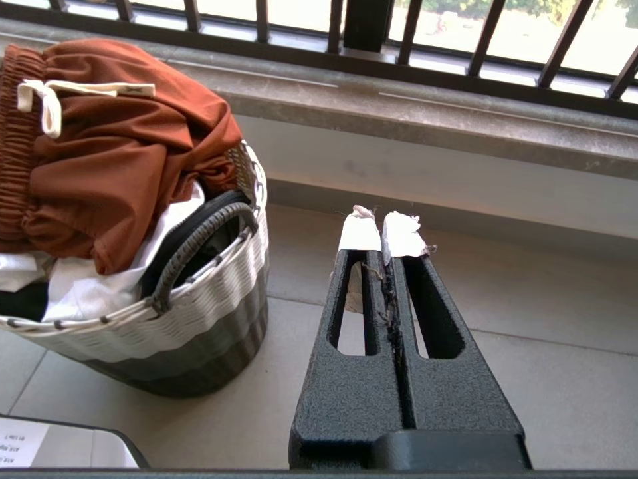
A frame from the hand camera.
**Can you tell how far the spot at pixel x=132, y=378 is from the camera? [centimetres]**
60.0cm

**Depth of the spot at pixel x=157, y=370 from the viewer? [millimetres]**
578mm

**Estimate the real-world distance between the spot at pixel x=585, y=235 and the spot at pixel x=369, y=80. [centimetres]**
57.3cm

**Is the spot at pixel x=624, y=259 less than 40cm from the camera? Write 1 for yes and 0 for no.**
0

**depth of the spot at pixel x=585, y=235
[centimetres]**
90.3cm

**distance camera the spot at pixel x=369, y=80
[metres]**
0.798m

